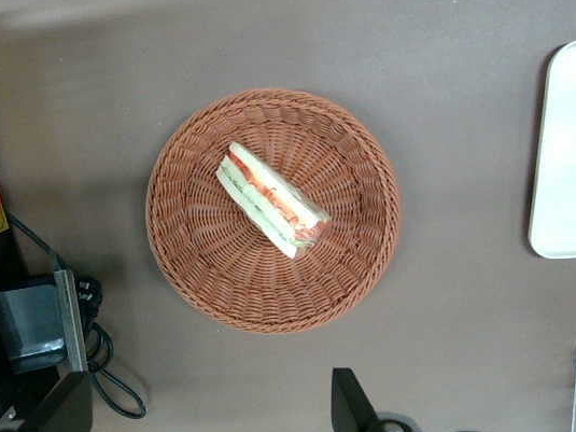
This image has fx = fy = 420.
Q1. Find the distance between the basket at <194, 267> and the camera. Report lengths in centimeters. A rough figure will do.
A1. 52cm

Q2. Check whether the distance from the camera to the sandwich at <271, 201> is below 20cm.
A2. nope

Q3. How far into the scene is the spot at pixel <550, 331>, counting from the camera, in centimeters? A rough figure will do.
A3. 59cm

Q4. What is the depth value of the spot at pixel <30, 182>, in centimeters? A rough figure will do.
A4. 51cm

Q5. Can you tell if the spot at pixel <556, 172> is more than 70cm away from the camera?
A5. nope

